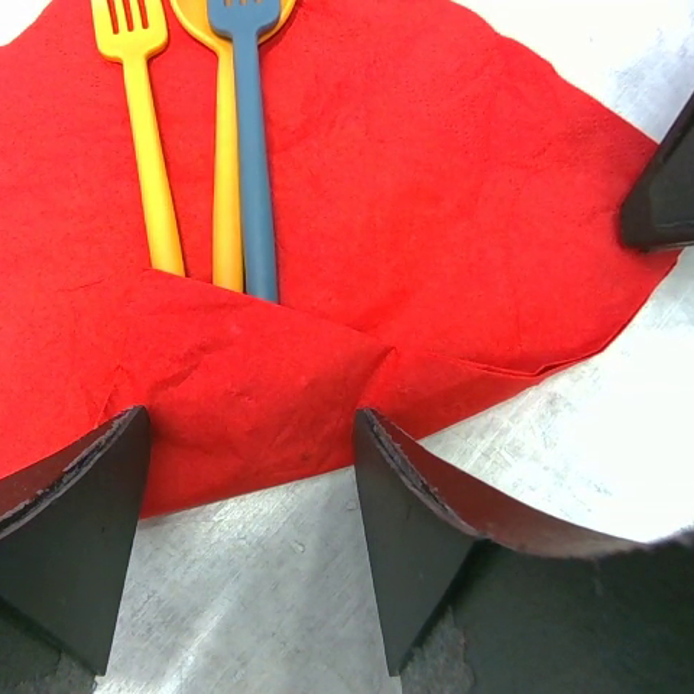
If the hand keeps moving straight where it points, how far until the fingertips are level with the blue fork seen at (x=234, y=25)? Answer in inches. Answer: 4.1
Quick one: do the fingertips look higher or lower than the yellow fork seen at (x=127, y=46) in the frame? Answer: lower
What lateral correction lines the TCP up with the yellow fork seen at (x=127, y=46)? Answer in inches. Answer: left: 1.6
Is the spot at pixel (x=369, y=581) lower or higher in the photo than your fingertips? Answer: lower
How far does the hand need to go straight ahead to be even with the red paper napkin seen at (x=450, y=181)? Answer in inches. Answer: 2.5
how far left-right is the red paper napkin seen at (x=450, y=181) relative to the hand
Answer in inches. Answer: right: 2.2
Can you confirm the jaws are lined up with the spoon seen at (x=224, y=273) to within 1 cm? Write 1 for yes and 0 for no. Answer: 0
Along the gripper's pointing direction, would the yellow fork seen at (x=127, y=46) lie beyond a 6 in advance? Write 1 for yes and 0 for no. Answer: 0
